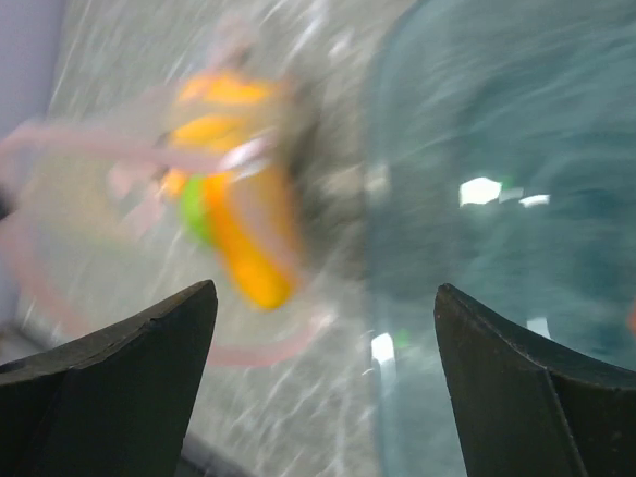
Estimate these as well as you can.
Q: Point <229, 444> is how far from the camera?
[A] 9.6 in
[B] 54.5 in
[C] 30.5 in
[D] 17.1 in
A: D
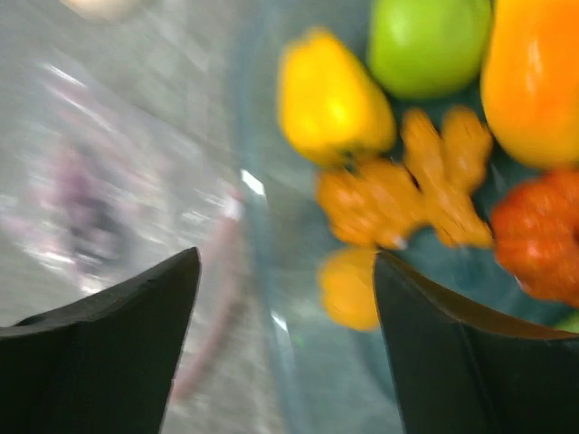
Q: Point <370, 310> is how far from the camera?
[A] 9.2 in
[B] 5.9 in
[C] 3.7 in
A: A
